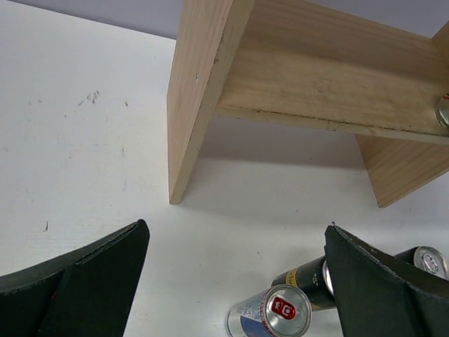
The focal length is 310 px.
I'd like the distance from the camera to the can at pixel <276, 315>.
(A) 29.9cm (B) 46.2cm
A
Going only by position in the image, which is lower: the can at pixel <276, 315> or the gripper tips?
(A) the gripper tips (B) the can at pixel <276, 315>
B
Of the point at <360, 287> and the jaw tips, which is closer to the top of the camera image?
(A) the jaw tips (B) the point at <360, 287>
A
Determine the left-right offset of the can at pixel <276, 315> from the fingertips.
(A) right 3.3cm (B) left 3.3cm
A
